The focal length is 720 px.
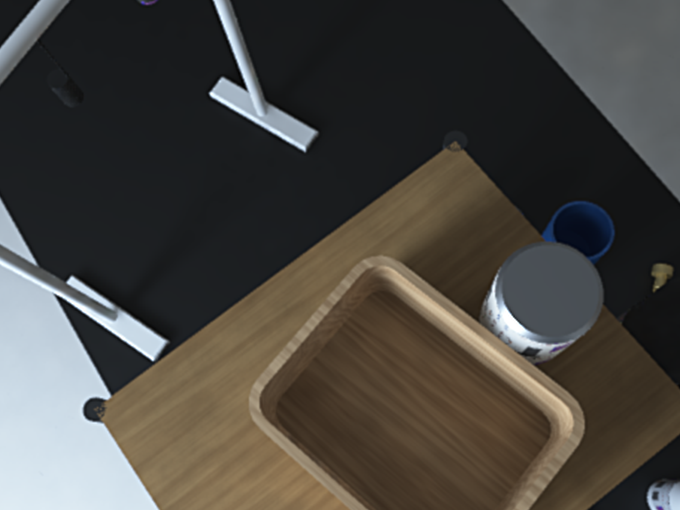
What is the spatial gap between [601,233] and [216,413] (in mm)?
502

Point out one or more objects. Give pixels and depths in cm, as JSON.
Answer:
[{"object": "can", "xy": [543, 300], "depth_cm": 49.9}, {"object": "bin", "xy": [416, 419], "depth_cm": 58.6}]

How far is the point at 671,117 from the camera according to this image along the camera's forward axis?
1.676 meters

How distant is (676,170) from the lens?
5.369 ft

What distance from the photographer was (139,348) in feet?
2.941

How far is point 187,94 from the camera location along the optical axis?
1012 mm

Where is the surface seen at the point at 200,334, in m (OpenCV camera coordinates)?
(-0.122, 0.070, 0.624)

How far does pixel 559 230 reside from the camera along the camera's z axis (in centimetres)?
90.8

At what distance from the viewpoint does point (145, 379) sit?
61.6 cm

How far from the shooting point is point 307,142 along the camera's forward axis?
96.3 centimetres

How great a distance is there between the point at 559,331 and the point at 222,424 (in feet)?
0.937

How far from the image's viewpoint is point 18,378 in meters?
1.610

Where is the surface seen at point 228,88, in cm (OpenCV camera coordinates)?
(-15.2, -22.7, 99.6)
